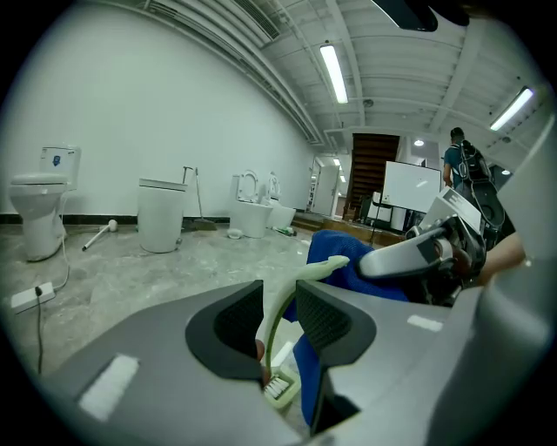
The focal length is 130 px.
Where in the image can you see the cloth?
(340, 250)

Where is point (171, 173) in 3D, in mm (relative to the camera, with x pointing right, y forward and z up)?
(-1184, 1159, 509)

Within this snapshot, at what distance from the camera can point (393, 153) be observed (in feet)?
8.007

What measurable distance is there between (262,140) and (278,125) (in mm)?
597

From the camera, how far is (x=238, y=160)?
1.794 meters

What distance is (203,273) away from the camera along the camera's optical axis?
0.626 meters

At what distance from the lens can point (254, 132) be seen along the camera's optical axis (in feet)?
6.115

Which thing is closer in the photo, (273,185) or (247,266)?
(247,266)

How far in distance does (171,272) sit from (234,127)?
187.7cm

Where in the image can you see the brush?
(299, 277)

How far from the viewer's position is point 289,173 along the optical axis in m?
2.908

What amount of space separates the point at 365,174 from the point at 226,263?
392.5 centimetres

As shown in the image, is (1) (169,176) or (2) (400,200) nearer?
(1) (169,176)

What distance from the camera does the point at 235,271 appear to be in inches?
28.91

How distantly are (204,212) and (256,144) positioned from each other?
1.343m

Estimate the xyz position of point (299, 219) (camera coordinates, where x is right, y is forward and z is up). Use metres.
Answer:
(0.434, 2.810, 0.003)

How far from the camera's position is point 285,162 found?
8.788ft

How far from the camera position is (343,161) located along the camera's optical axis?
405.5 cm
